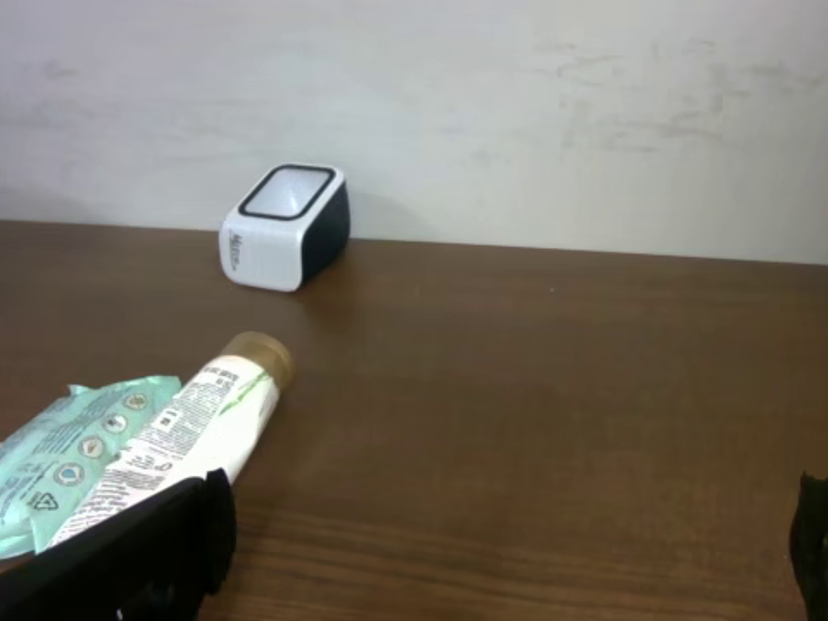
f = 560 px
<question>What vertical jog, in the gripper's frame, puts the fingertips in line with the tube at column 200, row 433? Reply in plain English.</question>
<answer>The TCP, moving up or down in the gripper frame to center on the tube at column 200, row 433, needs to go 118 mm down.</answer>
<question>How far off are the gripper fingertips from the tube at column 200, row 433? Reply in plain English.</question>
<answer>From the end effector fingertips to the tube at column 200, row 433 it is 267 mm.</answer>
